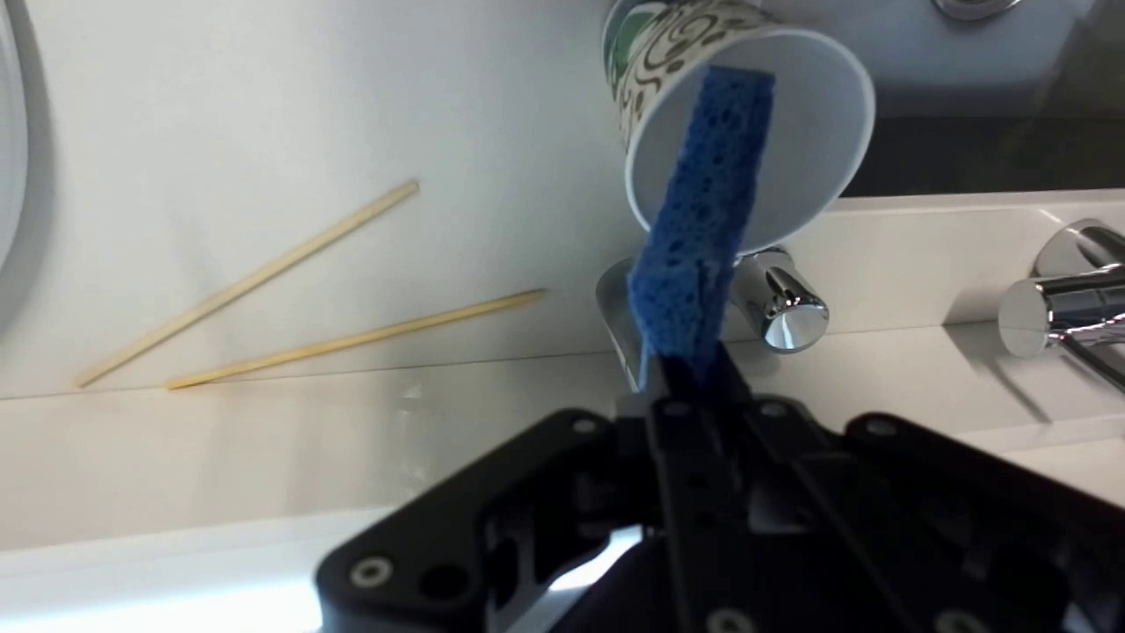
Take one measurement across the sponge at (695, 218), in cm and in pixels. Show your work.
True span ≈ 2.1 cm
Edges: (660, 210), (743, 231)
Apparent span = √((743 − 660)² + (231 − 210)²) = 86 px
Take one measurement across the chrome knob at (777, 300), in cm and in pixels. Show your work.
True span ≈ 3.9 cm
Edges: (749, 322), (805, 280)
Apparent span = √((805 − 749)² + (322 − 280)²) = 70 px
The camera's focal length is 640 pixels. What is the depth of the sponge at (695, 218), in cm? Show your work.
Depth = focal length × true span ÷ apparent span = 640 × 2.1 ÷ 86 = 15.6 cm
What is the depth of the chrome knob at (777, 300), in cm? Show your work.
Depth = focal length × true span ÷ apparent span = 640 × 3.9 ÷ 70 = 35.7 cm
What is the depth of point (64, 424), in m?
0.345
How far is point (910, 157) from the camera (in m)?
0.474
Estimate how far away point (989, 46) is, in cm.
54.7
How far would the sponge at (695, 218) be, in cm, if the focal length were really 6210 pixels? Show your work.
Depth = focal length × true span ÷ apparent span = 6210 × 2.1 ÷ 86 = 151.6 cm
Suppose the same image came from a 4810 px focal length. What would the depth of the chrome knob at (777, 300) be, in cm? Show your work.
Depth = focal length × true span ÷ apparent span = 4810 × 3.9 ÷ 70 = 268.0 cm
